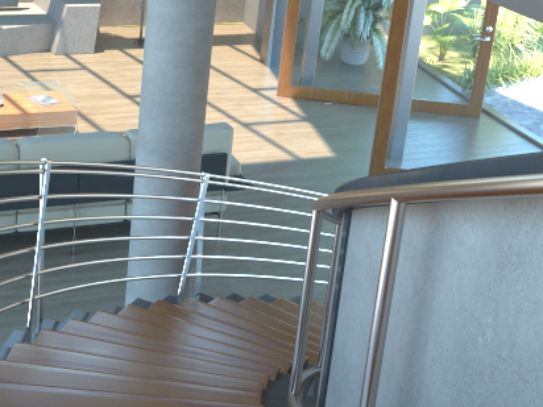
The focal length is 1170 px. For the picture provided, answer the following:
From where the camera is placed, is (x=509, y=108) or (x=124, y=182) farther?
(x=509, y=108)

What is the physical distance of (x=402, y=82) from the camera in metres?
10.8

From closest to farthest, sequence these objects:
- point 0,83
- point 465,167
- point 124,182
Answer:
point 465,167
point 124,182
point 0,83

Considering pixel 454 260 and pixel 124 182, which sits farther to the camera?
pixel 124 182

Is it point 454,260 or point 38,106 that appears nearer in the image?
point 454,260

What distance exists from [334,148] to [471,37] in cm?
193

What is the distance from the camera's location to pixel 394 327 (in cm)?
306

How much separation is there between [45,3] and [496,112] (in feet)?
20.2

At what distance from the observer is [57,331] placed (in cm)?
486

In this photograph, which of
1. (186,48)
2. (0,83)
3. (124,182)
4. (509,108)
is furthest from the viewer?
(0,83)

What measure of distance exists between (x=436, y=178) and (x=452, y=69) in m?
8.25

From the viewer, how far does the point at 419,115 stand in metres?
10.9

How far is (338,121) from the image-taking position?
41.5 ft

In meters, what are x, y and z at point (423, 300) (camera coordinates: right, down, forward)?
(0.36, 0.23, 2.86)

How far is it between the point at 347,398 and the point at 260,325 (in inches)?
113

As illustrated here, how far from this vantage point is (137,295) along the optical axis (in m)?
6.93

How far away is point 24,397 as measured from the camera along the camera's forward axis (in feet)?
12.2

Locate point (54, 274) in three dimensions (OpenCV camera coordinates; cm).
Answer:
(-160, 53, 862)

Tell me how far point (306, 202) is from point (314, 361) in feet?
15.2

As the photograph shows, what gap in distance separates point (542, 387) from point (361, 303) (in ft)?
3.60

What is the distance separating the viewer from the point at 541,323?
2.34 m

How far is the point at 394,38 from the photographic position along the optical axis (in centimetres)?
1058

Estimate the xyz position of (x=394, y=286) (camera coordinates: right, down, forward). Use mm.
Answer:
(316, 212, 3069)
